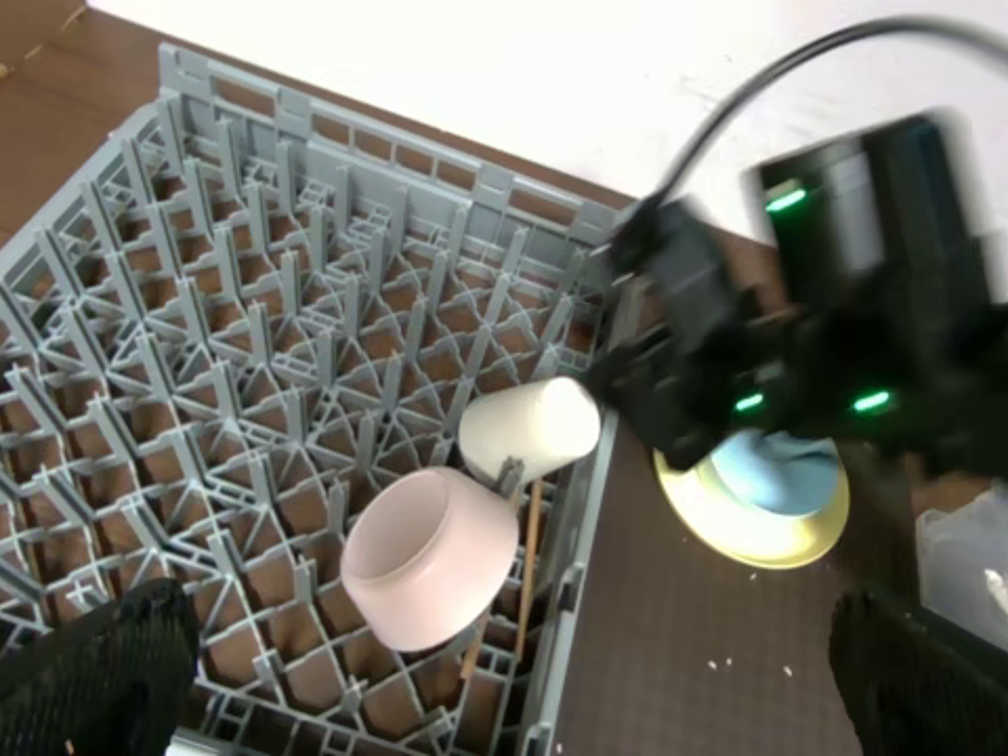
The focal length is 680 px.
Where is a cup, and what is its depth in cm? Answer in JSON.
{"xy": [429, 553], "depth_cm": 39.4}
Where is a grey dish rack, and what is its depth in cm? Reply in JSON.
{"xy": [215, 353], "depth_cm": 55.2}
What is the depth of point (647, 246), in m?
0.337
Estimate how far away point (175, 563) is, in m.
0.465
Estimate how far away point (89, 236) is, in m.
0.580
